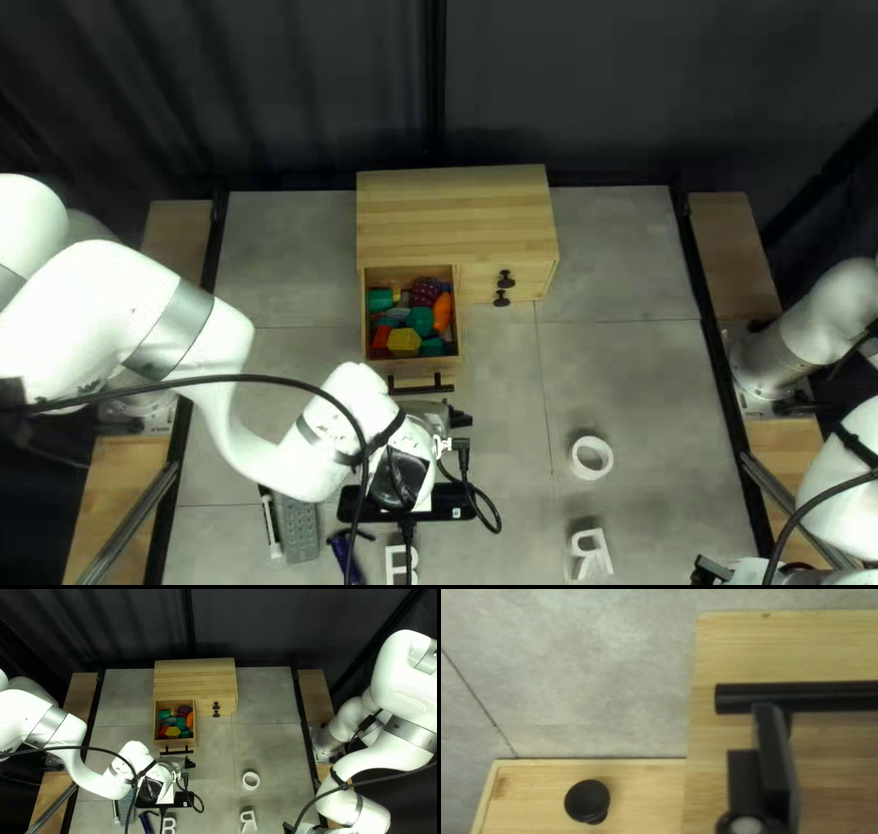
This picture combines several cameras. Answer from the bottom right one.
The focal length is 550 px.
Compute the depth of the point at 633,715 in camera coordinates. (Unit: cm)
38
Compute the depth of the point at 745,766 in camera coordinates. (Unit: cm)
13
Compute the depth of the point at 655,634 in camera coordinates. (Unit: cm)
31
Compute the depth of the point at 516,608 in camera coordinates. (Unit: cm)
31
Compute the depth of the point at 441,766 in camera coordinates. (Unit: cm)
47
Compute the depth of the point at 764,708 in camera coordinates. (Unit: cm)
14
